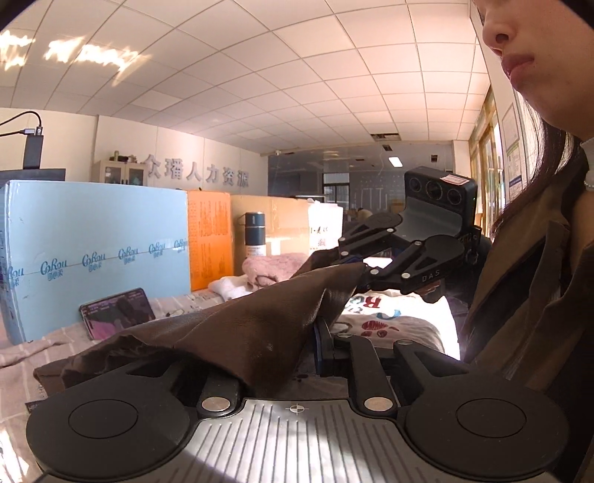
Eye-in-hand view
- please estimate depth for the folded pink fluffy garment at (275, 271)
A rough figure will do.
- 0.7 metres
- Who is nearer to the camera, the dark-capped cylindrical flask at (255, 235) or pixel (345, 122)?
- The dark-capped cylindrical flask at (255, 235)
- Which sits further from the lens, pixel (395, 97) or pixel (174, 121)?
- Pixel (174, 121)
